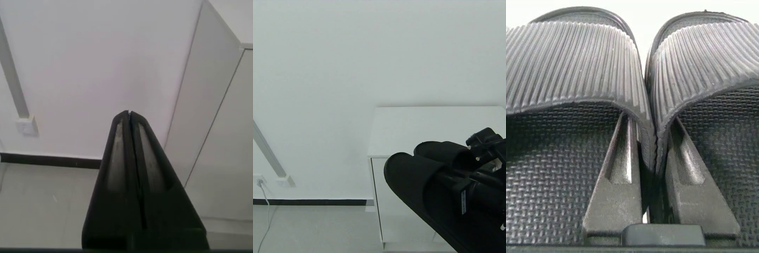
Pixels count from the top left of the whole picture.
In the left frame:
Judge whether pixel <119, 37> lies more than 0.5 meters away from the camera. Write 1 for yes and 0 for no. 1
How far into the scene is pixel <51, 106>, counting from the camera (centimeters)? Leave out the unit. 92.6
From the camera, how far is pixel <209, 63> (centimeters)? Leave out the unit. 58.6
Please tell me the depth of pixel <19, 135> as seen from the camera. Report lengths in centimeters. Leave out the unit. 104.8
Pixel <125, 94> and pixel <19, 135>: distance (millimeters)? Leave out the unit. 545
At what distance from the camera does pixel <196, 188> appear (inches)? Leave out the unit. 29.9
